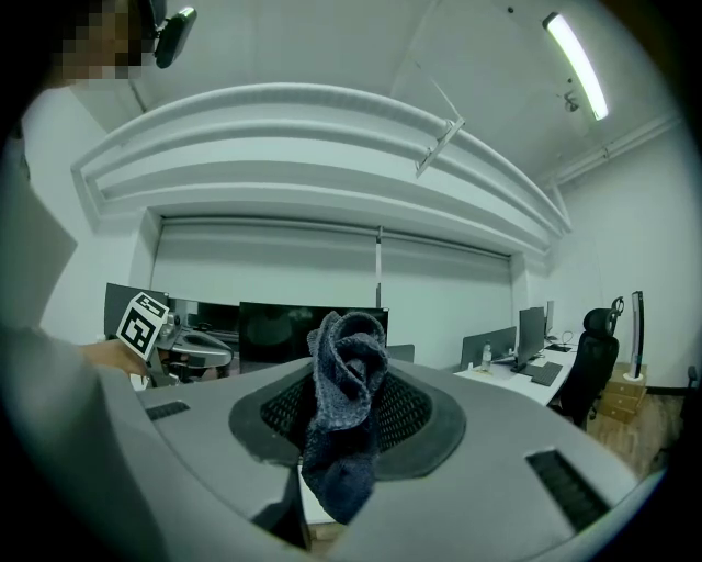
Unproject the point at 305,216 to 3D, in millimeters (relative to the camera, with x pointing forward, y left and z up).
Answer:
(1095, 309, 431)

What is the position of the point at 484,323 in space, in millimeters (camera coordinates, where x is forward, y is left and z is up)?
(1387, -1366, -454)

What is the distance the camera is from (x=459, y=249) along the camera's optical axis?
1412 mm

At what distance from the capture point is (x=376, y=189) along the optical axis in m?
1.073

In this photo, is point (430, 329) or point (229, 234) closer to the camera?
point (229, 234)

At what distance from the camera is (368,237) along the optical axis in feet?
4.058

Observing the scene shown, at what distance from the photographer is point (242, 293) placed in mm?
994

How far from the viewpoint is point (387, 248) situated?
1.257 metres

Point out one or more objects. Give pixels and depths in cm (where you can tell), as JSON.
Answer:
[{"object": "cloth", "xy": [344, 413]}, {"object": "monitor", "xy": [289, 326], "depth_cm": 62.7}]

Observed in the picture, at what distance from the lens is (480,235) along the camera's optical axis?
125.0 cm

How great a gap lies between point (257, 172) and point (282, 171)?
17.4cm

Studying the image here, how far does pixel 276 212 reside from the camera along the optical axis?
3.369 feet

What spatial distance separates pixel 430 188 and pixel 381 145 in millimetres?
515

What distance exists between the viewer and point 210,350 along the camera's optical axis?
227 mm

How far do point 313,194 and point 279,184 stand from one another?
242 millimetres

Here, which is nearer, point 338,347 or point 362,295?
point 338,347

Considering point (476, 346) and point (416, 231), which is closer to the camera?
point (476, 346)

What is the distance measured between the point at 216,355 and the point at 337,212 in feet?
3.306
